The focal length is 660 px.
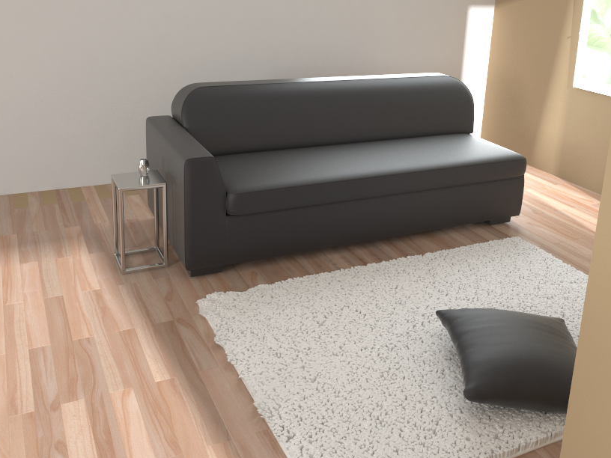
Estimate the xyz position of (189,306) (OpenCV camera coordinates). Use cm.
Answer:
(-54, 36, 321)

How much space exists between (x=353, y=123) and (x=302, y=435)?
7.44 feet

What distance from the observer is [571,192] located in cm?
489

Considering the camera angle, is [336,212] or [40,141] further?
[40,141]

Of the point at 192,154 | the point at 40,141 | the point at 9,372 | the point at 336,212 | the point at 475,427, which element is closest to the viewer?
the point at 475,427

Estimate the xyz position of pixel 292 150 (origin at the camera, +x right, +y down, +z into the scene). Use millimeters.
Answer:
(-79, -471, 3963)

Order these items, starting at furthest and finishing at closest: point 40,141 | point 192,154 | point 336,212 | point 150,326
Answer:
point 40,141, point 336,212, point 192,154, point 150,326

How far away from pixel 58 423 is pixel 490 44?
4672mm

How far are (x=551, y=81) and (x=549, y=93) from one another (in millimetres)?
100

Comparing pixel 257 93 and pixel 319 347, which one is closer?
pixel 319 347

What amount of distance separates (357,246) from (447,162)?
734mm

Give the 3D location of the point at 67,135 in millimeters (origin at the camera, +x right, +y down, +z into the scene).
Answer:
(-1614, -636, 4468)

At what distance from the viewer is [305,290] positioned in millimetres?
3317

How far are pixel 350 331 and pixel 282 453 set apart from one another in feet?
2.50

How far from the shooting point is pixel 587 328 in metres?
1.42

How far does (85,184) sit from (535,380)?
10.9ft

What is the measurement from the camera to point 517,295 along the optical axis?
10.9ft

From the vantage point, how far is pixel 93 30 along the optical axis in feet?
14.0

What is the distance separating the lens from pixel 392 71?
5.34 m

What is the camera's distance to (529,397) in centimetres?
245

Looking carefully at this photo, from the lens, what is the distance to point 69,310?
3.15 metres

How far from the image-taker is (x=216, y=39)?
182 inches

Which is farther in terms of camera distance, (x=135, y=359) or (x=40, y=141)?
(x=40, y=141)
